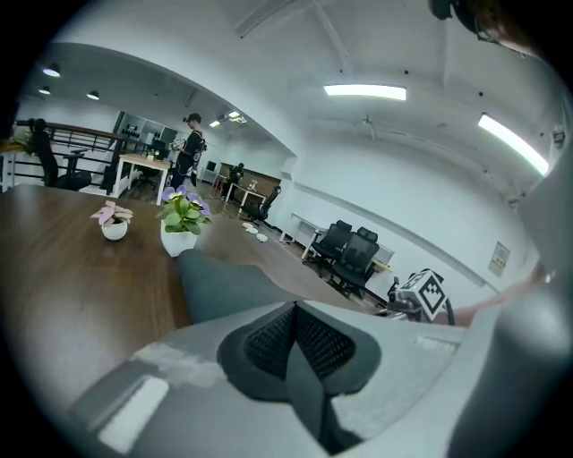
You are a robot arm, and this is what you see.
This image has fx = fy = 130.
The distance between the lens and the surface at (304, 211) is 3.14 m.
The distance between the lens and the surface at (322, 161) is 2.85 m.
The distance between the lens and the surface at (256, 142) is 4.22 m.
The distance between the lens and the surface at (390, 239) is 2.03 m.
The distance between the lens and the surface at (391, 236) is 2.02 m.
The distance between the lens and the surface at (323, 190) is 2.80 m.
